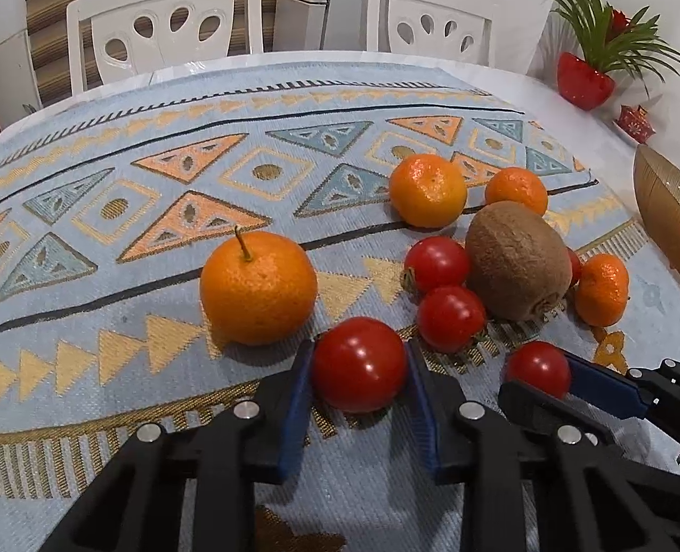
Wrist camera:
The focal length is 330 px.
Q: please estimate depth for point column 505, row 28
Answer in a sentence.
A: Point column 505, row 28 sits about 601 mm away.
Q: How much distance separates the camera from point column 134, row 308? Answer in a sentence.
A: The depth is 131 mm.
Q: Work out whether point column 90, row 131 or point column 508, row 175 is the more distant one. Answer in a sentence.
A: Point column 90, row 131 is the more distant one.
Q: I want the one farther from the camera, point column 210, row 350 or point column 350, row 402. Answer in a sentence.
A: It would be point column 210, row 350.
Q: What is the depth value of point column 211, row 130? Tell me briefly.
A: Roughly 215 mm.
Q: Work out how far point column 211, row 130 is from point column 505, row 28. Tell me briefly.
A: Around 849 mm.
